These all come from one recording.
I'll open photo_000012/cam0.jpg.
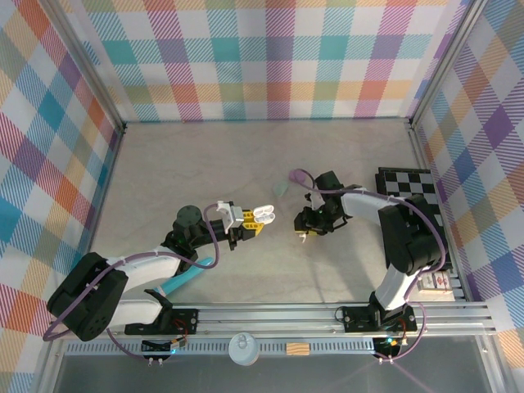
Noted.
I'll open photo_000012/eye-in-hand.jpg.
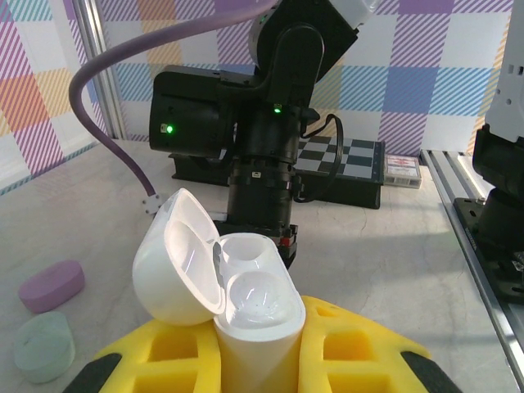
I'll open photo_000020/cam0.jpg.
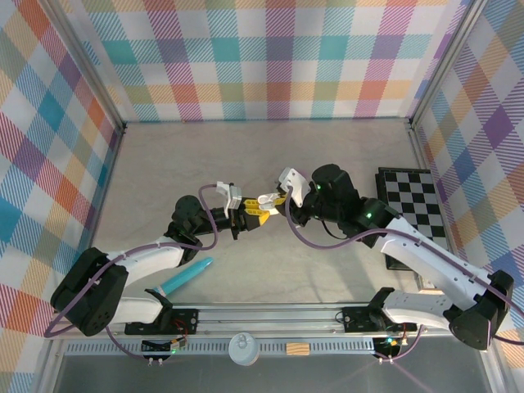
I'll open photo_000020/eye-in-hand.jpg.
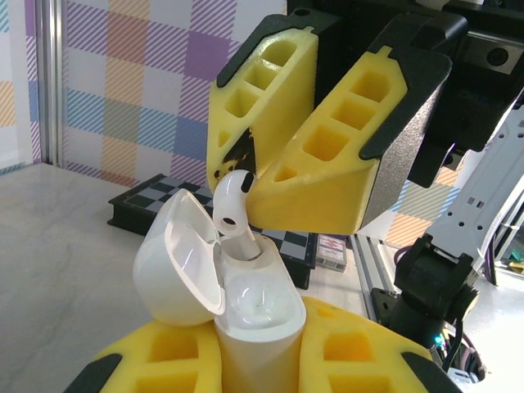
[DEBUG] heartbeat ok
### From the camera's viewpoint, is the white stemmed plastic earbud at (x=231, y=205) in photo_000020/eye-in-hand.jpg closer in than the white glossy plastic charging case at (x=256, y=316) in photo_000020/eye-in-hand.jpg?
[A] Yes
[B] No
[B]

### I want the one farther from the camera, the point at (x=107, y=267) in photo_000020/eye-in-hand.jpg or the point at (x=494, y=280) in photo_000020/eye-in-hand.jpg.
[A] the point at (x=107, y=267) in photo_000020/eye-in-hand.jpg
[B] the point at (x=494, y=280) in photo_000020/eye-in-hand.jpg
[B]

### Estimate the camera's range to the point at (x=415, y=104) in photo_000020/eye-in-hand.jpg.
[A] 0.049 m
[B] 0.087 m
[B]

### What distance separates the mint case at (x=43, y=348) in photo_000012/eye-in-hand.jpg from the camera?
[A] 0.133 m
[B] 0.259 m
[B]

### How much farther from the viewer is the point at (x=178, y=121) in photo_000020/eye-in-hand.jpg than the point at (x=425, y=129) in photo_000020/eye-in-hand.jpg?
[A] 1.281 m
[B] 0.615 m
[B]

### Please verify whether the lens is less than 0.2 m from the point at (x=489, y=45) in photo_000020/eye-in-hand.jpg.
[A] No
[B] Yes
[B]

